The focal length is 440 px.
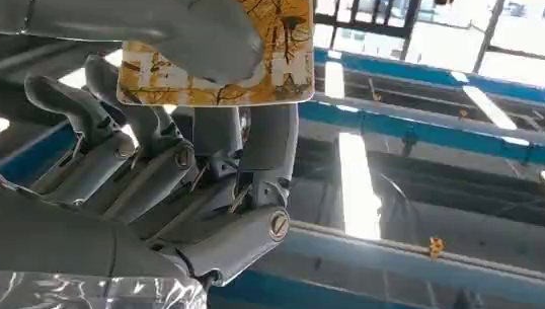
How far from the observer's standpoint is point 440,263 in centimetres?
205.0

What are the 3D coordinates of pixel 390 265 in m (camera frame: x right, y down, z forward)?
(0.549, 0.519, 2.114)

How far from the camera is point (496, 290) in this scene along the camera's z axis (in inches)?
80.10

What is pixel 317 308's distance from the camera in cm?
201.8

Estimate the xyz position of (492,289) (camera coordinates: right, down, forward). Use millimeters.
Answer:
(983, 601, 2040)

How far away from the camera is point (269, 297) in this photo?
79.99 inches

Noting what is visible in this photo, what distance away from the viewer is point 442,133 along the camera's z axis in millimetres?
3205

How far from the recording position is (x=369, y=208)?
7.751 ft

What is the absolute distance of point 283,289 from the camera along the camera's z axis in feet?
6.551

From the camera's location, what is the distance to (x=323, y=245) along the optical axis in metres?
2.153

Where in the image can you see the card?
[283, 8]
